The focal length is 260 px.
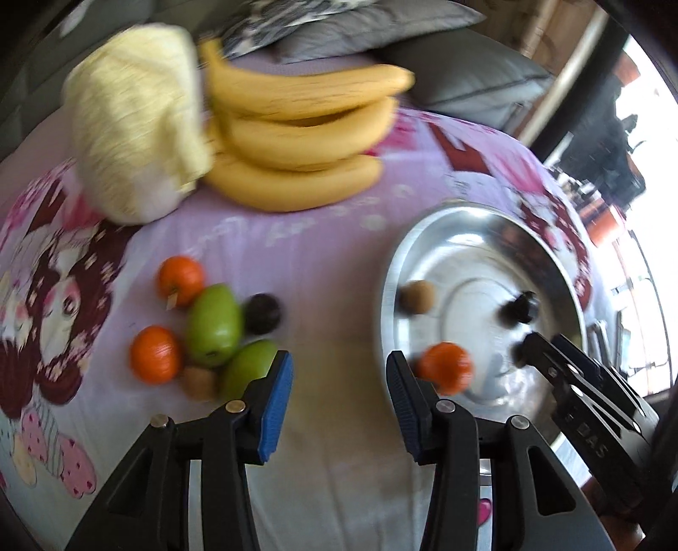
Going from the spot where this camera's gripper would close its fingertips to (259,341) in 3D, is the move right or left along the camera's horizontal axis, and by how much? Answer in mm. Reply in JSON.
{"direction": "left", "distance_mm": 49}

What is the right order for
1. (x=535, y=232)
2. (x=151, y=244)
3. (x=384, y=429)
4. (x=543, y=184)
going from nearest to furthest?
1. (x=384, y=429)
2. (x=151, y=244)
3. (x=535, y=232)
4. (x=543, y=184)

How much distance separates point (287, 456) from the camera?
0.141 m

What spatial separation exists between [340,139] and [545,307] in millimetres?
259

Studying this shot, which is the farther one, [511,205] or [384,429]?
[511,205]

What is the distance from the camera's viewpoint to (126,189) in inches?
5.02

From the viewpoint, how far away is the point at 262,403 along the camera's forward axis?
0.075m

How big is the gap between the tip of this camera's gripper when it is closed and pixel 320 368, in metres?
0.043

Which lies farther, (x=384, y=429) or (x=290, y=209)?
(x=290, y=209)

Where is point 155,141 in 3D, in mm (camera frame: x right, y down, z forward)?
(-114, -93, 111)

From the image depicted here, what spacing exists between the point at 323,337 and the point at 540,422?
8.50 inches

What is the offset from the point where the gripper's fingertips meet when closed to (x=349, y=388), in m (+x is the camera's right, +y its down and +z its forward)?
(0.008, 0.030, 0.035)

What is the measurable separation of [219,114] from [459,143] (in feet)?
1.044

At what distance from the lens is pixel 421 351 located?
18.2cm

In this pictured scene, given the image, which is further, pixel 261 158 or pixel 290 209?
pixel 290 209

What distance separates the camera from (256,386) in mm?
86

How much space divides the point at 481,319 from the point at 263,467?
206 millimetres

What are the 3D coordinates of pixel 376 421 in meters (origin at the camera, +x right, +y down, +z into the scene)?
(0.026, 0.087, 0.158)

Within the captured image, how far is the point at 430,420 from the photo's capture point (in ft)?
0.236

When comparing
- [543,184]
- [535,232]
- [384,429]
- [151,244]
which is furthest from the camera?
[543,184]

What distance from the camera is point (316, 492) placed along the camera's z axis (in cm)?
13.2

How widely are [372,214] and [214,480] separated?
0.219 m

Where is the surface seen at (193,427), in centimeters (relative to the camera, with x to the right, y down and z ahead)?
(-4.6, 4.3, 6.5)

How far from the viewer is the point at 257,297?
165 millimetres

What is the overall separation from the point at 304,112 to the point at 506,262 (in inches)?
9.19

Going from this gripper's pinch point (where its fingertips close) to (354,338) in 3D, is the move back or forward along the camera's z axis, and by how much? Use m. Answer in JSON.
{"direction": "forward", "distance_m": 0.048}

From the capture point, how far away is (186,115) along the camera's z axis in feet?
0.365
